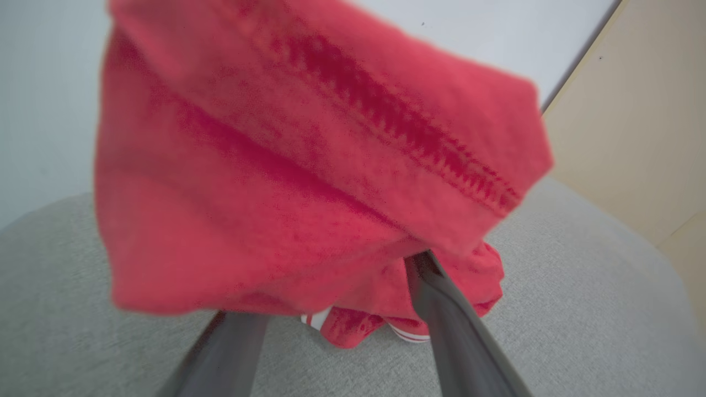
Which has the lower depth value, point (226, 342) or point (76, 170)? point (226, 342)
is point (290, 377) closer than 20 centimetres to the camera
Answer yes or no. yes
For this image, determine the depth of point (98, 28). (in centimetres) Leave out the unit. 23.4
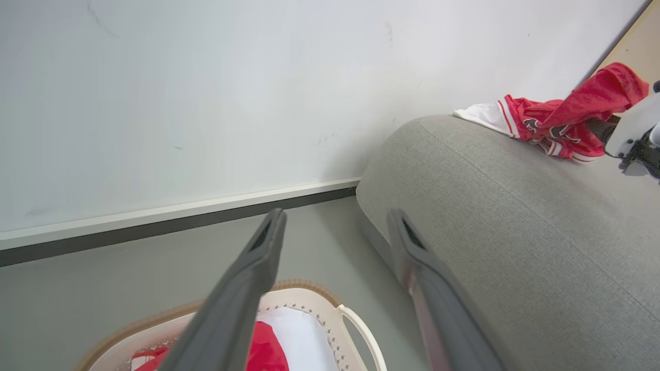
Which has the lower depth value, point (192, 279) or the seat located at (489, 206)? seat located at (489, 206)
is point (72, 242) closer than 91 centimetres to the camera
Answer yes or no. yes
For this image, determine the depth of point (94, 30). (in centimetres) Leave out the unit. 26.4
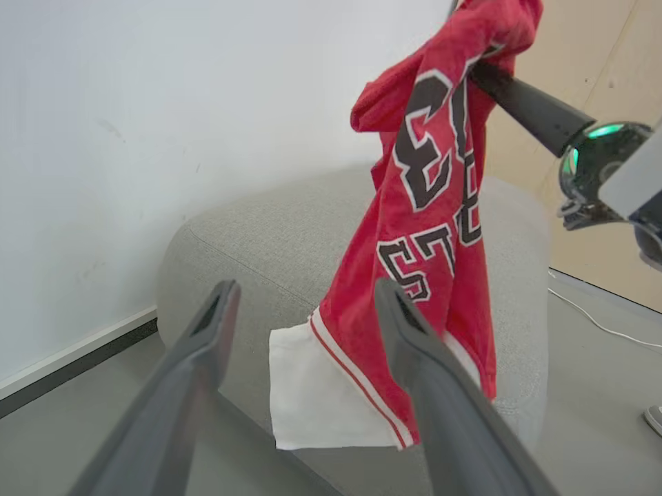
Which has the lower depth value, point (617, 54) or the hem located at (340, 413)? hem located at (340, 413)
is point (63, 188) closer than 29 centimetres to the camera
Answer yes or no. no
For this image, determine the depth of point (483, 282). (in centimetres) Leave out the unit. 22.9
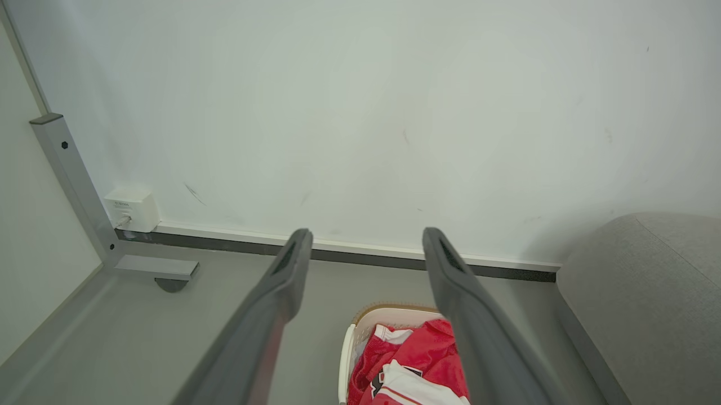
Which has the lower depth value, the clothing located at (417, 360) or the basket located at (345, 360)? basket
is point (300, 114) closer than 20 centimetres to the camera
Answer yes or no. no
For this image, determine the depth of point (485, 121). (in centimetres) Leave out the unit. 55.4
